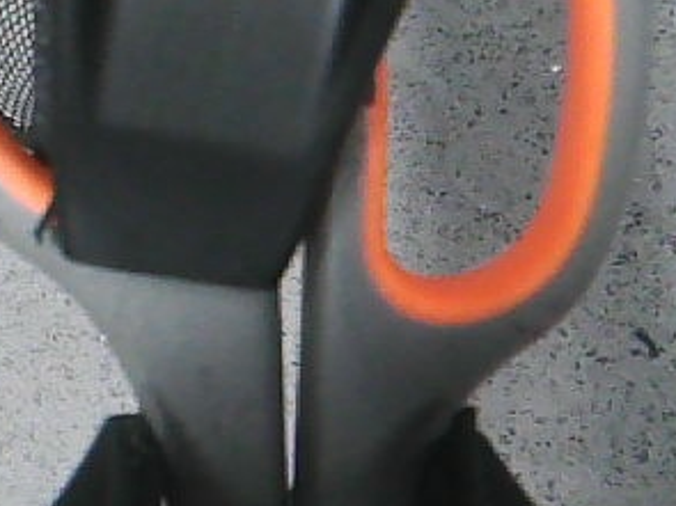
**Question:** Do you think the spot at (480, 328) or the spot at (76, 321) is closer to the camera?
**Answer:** spot at (480, 328)

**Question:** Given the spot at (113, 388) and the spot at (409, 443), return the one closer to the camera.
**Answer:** spot at (409, 443)

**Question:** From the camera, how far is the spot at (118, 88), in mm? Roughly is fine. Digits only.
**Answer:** 83

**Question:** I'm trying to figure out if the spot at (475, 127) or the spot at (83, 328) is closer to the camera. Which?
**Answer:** spot at (475, 127)

